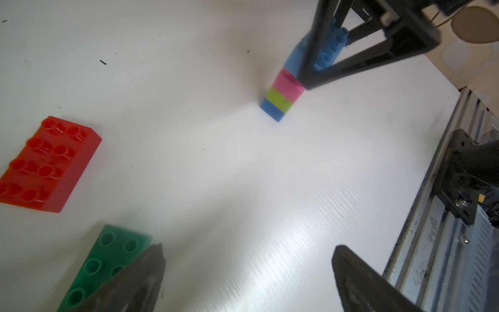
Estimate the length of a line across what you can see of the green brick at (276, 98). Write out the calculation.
Actual size ≈ 3.1 cm
Edges: (268, 91), (289, 109)
Apparent size = √((289 − 268)² + (109 − 91)²) = 28 px
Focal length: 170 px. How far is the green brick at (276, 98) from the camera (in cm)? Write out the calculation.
Depth = focal length × actual size ÷ apparent size = 170 × 3.1 ÷ 28 = 18.8 cm
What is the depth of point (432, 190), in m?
0.276
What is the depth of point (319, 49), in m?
0.128
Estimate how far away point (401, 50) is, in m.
0.097
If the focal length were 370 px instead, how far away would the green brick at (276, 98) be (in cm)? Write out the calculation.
Depth = focal length × actual size ÷ apparent size = 370 × 3.1 ÷ 28 = 41.0 cm
